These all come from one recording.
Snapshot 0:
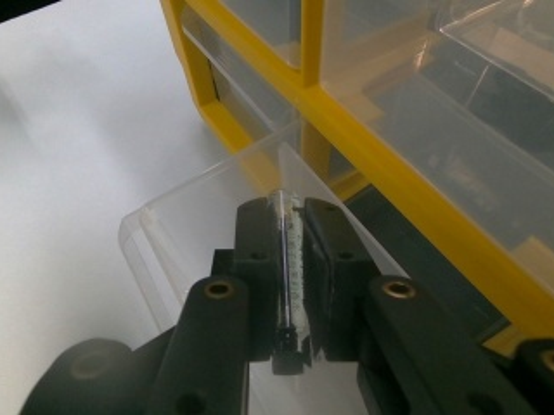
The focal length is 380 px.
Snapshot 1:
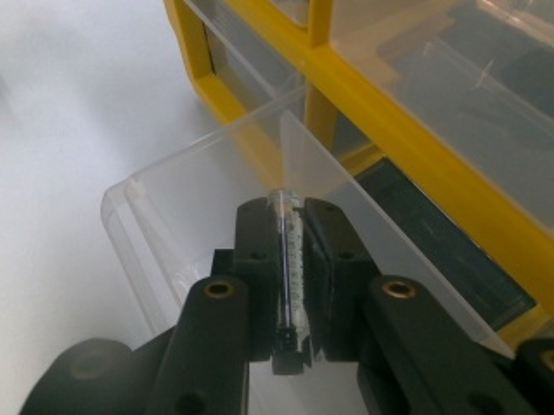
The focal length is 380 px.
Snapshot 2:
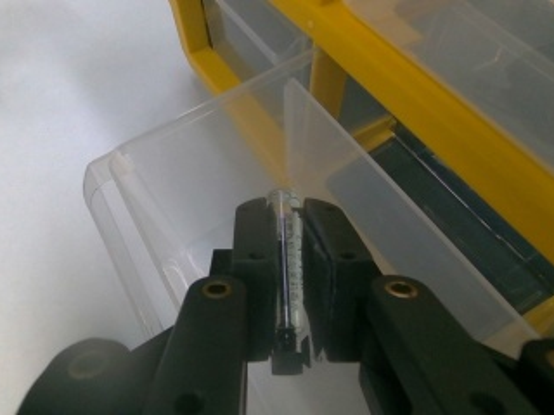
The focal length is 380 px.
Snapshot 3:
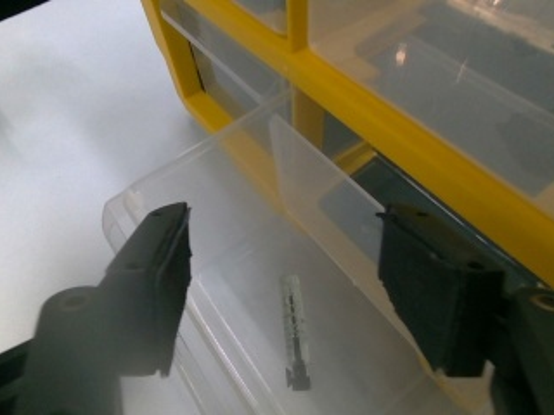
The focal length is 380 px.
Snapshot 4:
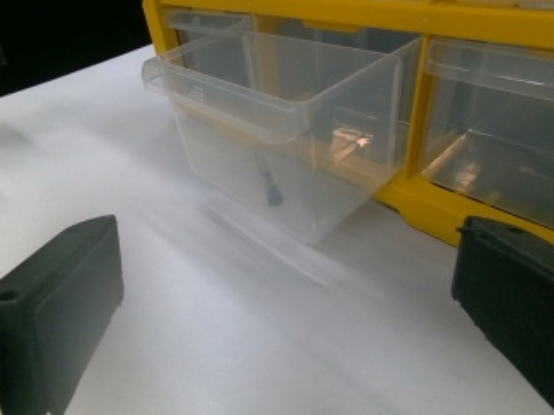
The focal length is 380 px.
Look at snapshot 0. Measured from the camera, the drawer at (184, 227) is 6 inches away.
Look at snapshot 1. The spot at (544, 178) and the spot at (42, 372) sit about 9 inches from each other.
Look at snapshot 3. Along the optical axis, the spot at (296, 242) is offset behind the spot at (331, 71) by 4 inches.
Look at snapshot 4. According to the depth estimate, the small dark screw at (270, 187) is 8 inches from the camera.
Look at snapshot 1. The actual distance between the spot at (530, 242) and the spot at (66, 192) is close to 10 inches.
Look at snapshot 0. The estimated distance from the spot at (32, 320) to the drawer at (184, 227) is 6 inches.
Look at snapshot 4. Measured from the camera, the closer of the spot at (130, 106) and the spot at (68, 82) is the spot at (130, 106).
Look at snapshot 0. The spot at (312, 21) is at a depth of 5 inches.
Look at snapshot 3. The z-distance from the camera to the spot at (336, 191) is 6 inches.
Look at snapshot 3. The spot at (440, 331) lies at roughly 3 inches from the camera.
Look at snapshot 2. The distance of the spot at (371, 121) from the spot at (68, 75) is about 9 inches.
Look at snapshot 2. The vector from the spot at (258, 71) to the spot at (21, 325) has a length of 7 inches.
